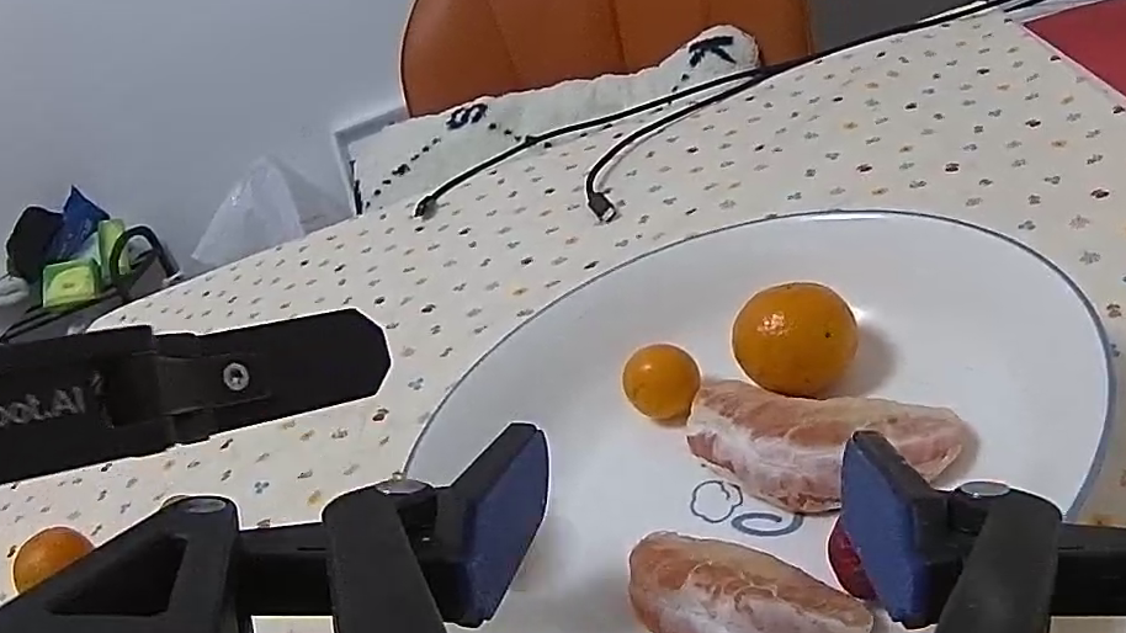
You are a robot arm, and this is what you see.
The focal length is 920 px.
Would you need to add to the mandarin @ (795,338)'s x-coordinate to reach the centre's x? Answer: no
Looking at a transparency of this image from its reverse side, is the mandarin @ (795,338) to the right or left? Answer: left
